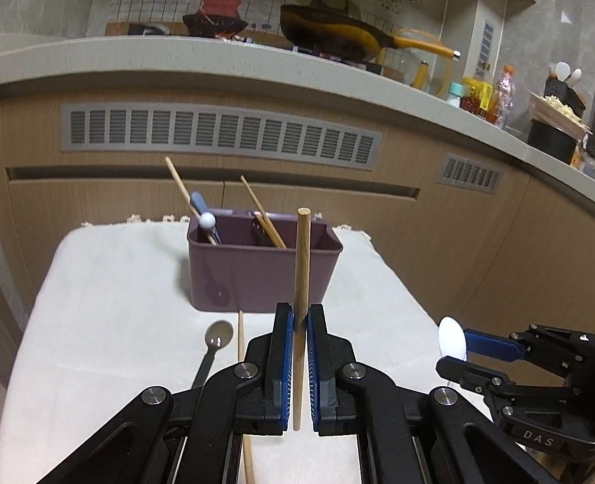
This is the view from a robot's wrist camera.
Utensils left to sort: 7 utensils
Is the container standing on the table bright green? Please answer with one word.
No
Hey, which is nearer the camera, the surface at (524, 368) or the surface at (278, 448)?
Going with the surface at (278, 448).
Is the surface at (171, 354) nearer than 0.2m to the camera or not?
Nope.
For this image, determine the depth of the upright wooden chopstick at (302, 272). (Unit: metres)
It's roughly 0.112m from the lens.
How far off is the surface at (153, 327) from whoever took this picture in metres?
Maybe 0.322m.
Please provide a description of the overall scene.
The image shows a kitchen in which a table covered with a white cloth stands before wooden cabinets and a curved countertop. Black gripper jaws hold a wooden stick upright in front of a purple container of utensils, while a second gripper at the right holds a white utensil. Cookware, bottles and other kitchen items are arranged along the countertop.
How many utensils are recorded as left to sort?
7 utensils
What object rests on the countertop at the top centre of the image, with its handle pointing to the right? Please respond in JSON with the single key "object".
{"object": "frying pan"}
